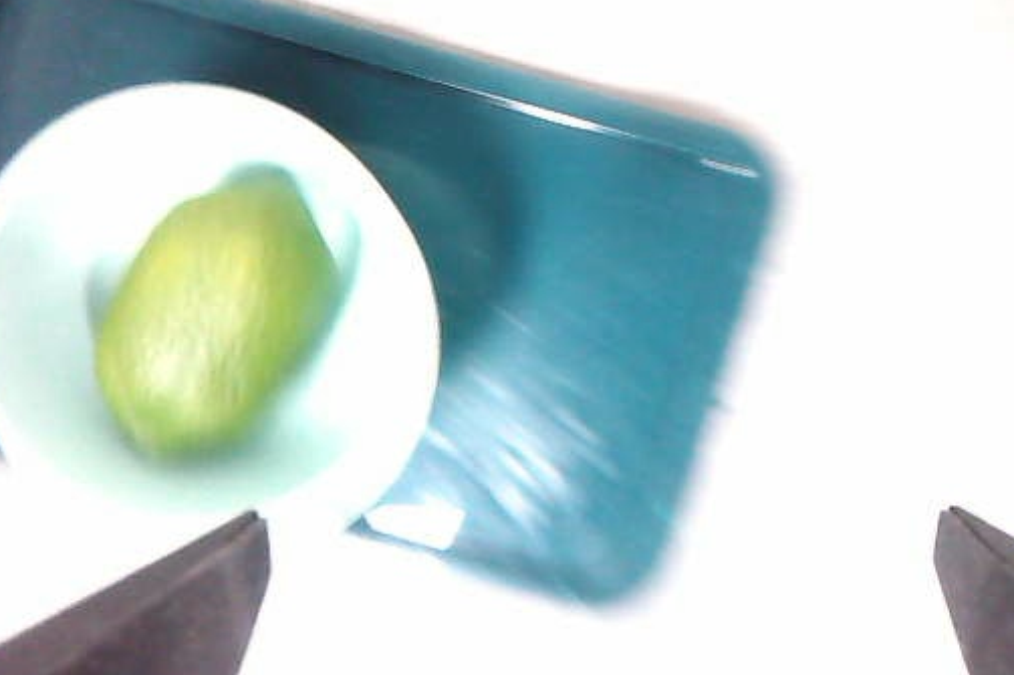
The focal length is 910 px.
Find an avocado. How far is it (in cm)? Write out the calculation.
Position in the image: (214, 319)
Opposite edges: (122, 432), (302, 199)
Apparent span = √((302 - 122)² + (432 - 199)²) = 294 px
Actual span ≈ 7.9 cm
Depth = focal length × actual span / apparent span = 910 × 7.9 / 294 = 24.5 cm
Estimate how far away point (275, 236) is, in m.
0.240
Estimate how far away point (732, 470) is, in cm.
29.1
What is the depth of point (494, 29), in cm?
27.6
